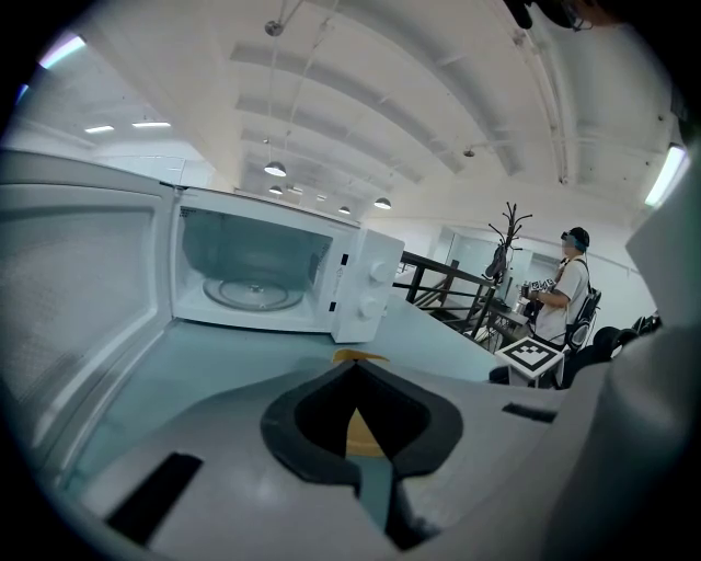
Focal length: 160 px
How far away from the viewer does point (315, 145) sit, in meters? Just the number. 3.799
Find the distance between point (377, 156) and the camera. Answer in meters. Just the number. 3.972
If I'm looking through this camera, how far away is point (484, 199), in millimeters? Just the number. 3284
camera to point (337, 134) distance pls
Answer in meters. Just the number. 3.356
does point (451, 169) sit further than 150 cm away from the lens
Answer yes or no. yes
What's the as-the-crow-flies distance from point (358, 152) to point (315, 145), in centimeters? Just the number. 121.3
